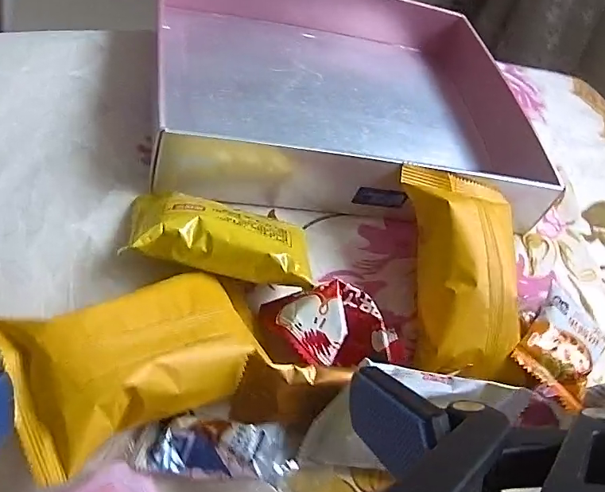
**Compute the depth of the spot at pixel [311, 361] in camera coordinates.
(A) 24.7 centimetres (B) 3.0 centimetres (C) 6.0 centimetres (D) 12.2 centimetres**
A

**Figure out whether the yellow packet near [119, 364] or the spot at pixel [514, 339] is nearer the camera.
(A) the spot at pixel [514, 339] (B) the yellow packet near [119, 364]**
B

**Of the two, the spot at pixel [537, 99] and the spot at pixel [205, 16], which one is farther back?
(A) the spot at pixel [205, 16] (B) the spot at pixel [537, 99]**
B

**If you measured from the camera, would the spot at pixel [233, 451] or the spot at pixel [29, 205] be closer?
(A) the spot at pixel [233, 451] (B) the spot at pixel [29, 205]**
A

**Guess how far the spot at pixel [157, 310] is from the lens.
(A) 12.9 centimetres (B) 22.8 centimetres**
B

